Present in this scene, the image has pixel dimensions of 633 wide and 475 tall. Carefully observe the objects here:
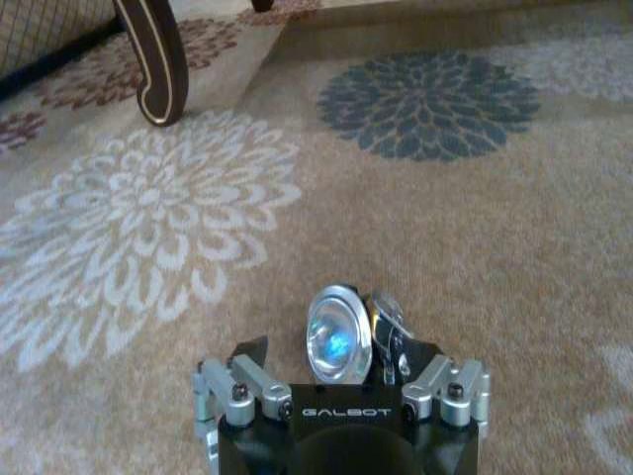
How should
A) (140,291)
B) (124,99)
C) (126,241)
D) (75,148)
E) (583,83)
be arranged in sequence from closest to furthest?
(140,291), (126,241), (583,83), (75,148), (124,99)

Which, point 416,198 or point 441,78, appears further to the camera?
point 441,78

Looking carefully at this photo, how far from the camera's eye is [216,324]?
1.036ft

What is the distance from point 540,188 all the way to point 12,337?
602mm

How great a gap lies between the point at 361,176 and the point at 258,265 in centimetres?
17.3

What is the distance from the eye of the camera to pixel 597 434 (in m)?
0.217

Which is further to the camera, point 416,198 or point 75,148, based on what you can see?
point 75,148

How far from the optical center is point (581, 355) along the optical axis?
0.251 m

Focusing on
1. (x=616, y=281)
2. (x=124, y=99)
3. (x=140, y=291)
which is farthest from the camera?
(x=124, y=99)

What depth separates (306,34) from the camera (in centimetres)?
89.0

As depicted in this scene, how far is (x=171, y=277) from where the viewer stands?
0.363 meters

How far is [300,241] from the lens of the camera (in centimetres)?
37.4

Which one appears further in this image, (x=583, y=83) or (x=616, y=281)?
(x=583, y=83)

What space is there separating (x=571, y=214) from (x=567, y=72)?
12.85 inches

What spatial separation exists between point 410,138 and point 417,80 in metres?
0.178

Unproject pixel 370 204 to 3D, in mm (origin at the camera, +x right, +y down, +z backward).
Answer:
(64, -35, -401)

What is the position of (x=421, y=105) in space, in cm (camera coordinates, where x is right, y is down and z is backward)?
(17.6, -17.6, -54.9)

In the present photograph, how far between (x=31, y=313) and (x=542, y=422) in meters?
0.498

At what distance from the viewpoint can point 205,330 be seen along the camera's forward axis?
0.313 metres

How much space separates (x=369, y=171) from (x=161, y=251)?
28.1 centimetres

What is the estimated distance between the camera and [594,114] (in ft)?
1.521

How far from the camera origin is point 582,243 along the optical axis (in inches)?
12.62

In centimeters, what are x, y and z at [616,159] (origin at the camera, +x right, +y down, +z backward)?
(36.8, -7.5, -39.3)
